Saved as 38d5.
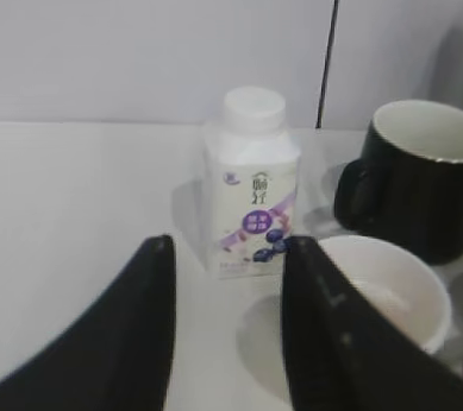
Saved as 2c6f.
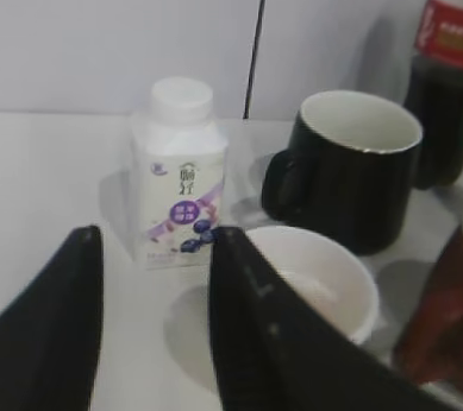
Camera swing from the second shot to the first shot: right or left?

left

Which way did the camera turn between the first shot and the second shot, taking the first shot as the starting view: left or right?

right

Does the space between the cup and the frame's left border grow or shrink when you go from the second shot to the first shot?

grow

